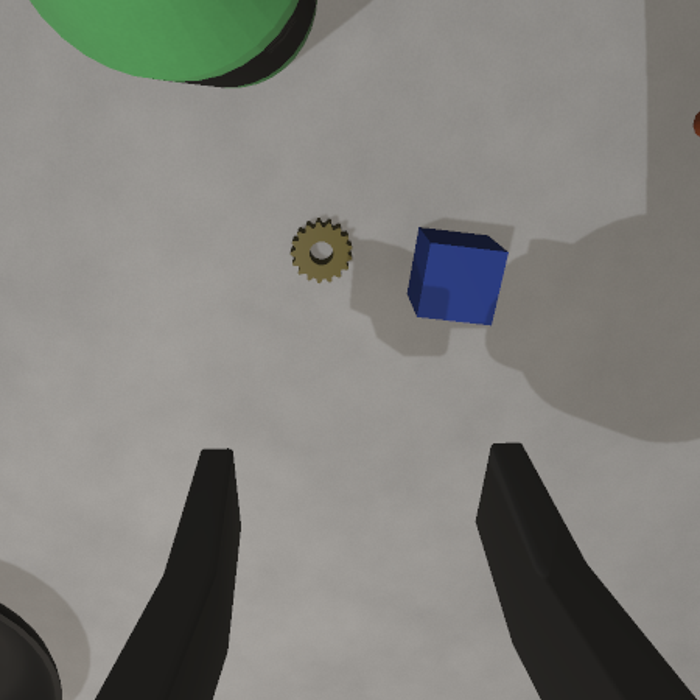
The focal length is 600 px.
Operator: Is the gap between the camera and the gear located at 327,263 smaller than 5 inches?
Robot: No.
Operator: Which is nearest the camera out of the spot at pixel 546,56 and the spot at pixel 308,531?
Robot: The spot at pixel 546,56.
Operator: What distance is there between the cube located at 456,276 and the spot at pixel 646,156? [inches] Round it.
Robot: Roughly 3 inches.
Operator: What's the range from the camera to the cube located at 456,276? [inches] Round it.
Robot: Roughly 8 inches.
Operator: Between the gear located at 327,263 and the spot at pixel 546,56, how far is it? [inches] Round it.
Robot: Roughly 4 inches.
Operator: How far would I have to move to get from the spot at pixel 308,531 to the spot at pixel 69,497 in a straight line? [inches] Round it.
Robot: Roughly 4 inches.
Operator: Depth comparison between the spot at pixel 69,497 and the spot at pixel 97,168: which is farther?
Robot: The spot at pixel 69,497.
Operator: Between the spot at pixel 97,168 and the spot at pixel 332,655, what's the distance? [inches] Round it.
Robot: Roughly 9 inches.
